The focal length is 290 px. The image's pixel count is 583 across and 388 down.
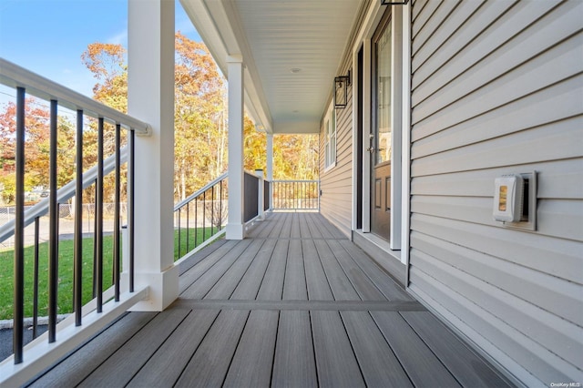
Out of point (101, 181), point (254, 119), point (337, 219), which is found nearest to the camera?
point (101, 181)

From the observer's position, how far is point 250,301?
1597 mm

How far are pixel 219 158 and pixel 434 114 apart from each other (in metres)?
13.2

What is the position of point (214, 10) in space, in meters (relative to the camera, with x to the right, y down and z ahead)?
(-0.76, -1.81, 2.83)

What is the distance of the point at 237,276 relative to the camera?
2086 millimetres

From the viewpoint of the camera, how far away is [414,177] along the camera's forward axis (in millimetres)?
1727

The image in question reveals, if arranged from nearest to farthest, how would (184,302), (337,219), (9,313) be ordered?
(184,302) < (9,313) < (337,219)

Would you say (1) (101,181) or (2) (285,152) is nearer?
(1) (101,181)

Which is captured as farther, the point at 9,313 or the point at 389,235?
the point at 9,313

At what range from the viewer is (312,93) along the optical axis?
605 cm

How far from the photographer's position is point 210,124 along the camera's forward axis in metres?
13.1

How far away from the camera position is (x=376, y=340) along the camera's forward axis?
120 centimetres

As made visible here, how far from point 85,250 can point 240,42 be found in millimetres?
5391

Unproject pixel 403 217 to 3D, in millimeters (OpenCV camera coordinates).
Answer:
(718, 149, 1851)

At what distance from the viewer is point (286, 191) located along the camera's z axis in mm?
10828

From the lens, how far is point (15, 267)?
82cm

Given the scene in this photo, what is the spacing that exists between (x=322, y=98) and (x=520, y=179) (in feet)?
19.5

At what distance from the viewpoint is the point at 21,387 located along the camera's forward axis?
90 centimetres

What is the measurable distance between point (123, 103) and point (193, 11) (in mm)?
6175

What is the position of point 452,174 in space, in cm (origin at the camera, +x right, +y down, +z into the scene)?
(73, -9, 131)

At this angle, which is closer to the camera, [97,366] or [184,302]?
[97,366]

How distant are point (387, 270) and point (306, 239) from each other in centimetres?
161

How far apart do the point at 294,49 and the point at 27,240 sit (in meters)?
4.94
